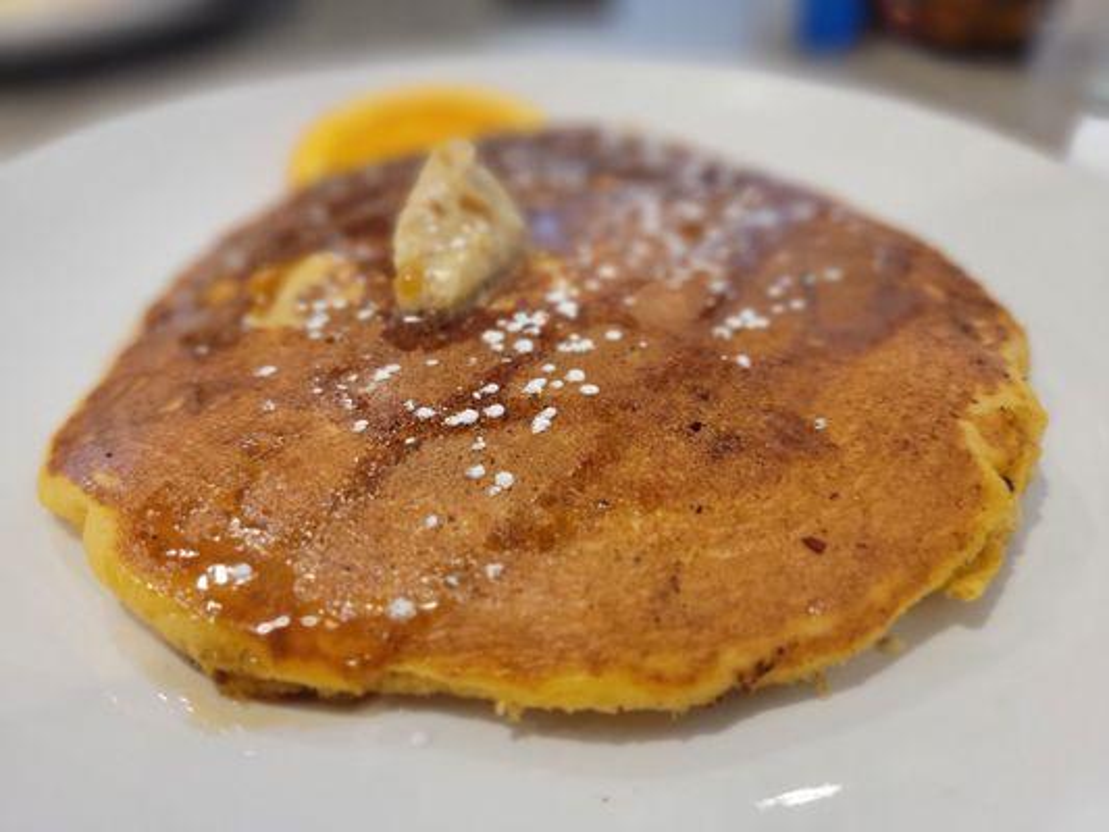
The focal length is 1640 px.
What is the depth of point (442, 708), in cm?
27.9
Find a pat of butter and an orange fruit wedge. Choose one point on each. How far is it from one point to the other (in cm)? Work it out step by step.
Pat of butter: pixel (454, 234), depth ≈ 32.9 cm
Orange fruit wedge: pixel (402, 127), depth ≈ 43.0 cm
Gap in the image plane ≈ 4.4 cm
Depth gap = 43.0 - 32.9 = 10.1 cm
Total distance = √(gap in the image plane² + depth gap²) = √(4.4² + 10.1²) = 11.0 cm
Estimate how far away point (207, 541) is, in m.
0.287
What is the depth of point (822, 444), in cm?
29.4
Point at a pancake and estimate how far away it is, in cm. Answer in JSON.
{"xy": [556, 437], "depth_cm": 29.4}
